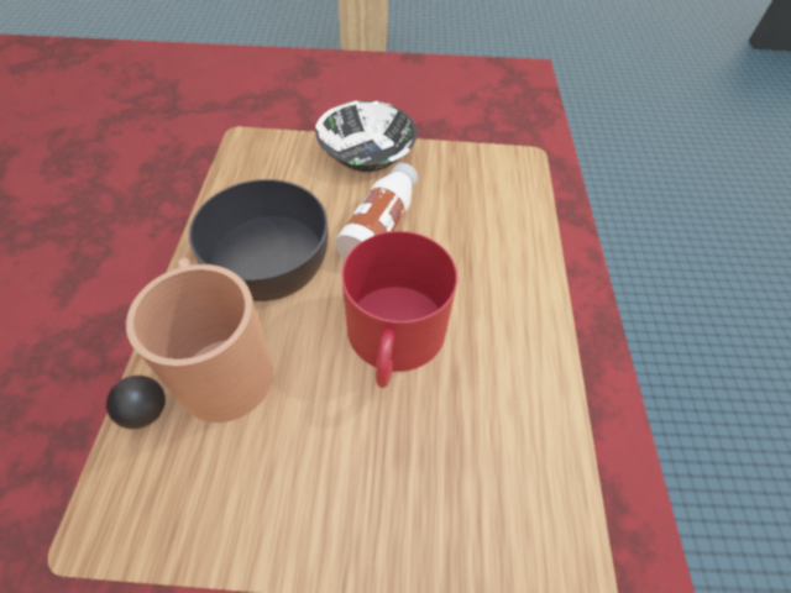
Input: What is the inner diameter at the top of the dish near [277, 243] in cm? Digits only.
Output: 12.6
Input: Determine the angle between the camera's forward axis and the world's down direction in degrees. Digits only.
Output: 35
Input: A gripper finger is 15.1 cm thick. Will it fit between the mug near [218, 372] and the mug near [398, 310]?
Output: no
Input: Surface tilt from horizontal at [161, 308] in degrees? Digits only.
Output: 89
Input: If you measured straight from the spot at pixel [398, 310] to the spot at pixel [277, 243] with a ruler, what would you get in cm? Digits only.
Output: 14.8
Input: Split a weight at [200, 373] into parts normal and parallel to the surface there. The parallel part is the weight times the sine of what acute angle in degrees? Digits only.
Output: 89
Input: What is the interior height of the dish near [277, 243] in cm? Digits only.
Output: 4.4
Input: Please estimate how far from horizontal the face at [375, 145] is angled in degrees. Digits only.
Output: 0
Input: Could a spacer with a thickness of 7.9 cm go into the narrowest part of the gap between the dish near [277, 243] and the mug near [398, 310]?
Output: no
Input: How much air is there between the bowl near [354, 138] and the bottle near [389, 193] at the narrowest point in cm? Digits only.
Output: 0.8
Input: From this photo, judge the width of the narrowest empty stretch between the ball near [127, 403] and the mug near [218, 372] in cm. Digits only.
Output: 0.6
